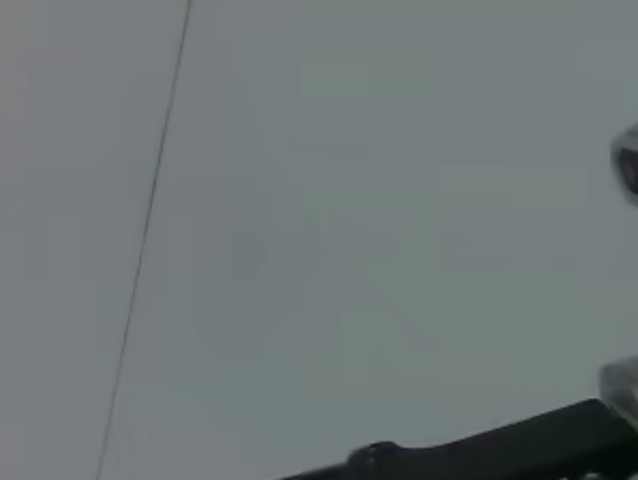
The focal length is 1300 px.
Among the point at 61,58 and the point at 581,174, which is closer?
the point at 581,174

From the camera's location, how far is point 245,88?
967mm

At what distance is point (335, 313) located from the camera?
3.056ft

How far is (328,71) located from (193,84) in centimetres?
11.0

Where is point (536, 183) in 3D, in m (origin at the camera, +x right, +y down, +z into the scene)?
(0.144, -0.037, 0.877)

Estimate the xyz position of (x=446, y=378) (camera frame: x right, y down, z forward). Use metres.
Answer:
(0.088, 0.095, 0.896)

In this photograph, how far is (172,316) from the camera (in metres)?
0.985

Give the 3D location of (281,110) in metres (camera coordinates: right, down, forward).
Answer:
(-0.027, -0.094, 0.954)

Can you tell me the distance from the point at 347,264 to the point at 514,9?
207 mm

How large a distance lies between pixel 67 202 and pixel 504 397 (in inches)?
14.95

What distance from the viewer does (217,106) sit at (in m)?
0.976

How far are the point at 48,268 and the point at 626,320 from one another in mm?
453

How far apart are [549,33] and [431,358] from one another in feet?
0.759

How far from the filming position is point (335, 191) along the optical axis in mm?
935

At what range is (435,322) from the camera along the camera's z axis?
35.45 inches

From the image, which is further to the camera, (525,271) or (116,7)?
(116,7)

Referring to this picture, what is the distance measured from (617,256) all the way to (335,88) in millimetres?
233

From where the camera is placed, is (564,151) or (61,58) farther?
(61,58)

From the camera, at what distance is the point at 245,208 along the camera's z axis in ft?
3.163

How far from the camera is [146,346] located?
0.994 meters

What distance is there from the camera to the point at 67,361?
1.021 m
